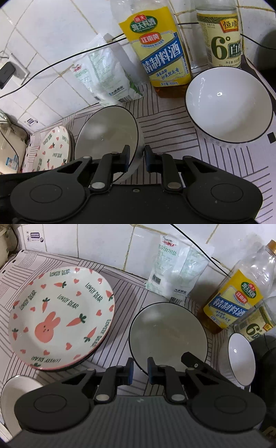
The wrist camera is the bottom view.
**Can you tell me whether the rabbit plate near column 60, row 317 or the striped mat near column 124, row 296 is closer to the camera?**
The rabbit plate.

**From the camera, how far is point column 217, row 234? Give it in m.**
Approximately 0.159 meters.

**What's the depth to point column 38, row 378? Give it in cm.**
Approximately 15.6 centimeters.

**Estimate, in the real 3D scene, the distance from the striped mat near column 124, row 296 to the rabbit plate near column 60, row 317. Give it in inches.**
Approximately 5.5 inches.

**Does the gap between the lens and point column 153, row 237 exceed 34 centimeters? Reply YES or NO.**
NO.

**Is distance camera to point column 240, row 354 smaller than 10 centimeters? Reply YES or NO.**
NO.

